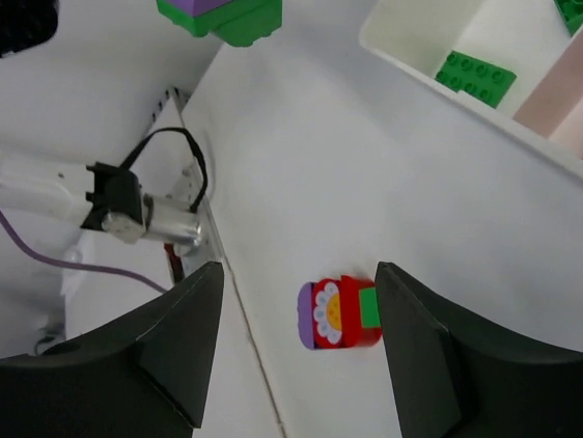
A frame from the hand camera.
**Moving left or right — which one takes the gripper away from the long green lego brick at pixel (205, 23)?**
right

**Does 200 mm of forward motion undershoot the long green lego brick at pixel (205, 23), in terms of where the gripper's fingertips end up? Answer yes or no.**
no

